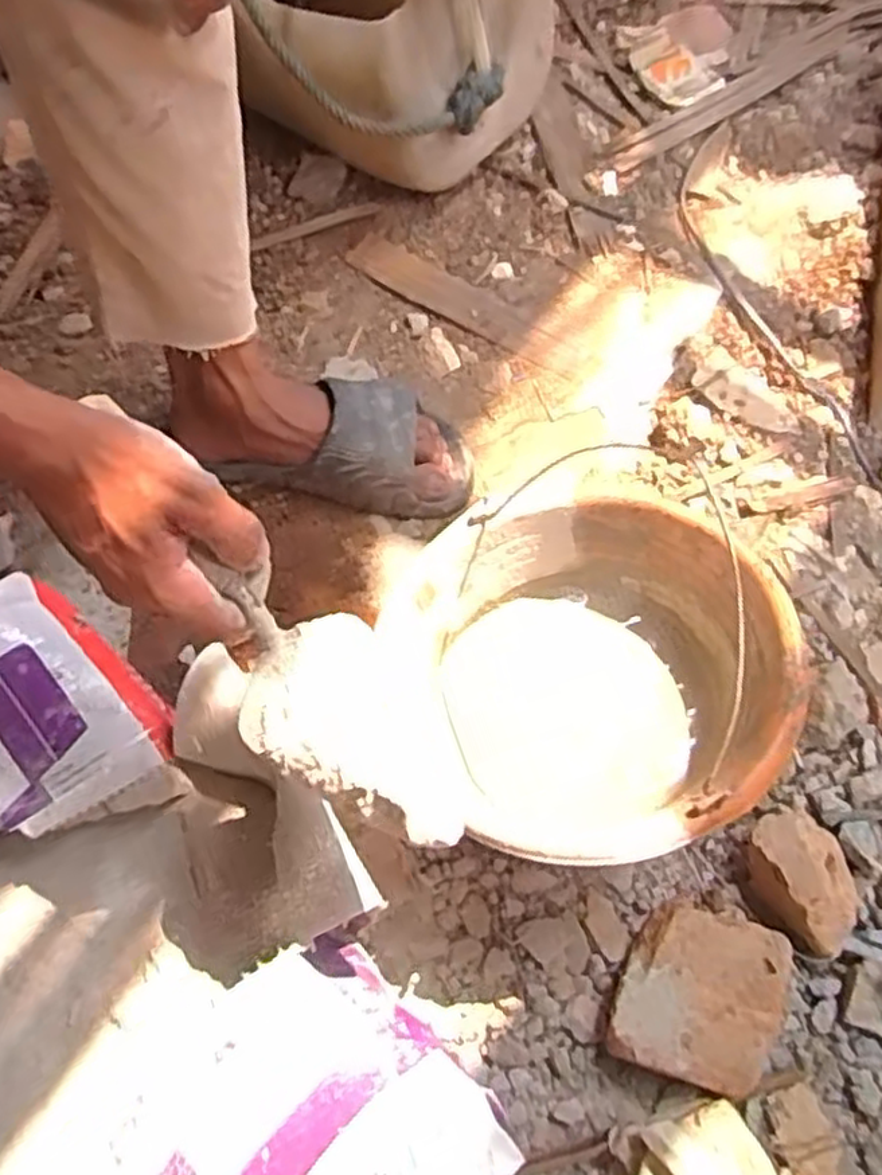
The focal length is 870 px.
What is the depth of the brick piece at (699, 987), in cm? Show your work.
Opposite edges: (731, 915), (673, 1079)
True span ≈ 11.3 cm
Span in the image = √((731 - 673)² + (1079 - 915)²) = 174 px
Distance from the camera = focal length · true span / span in the image = 870 · 11.3 / 174 = 56.5 cm
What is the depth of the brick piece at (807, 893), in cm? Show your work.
Opposite edges: (799, 809), (800, 948)
True span ≈ 9.5 cm
Span in the image = √((800 - 799)² + (948 - 809)²) = 139 px
Distance from the camera = focal length · true span / span in the image = 870 · 9.5 / 139 = 59.5 cm
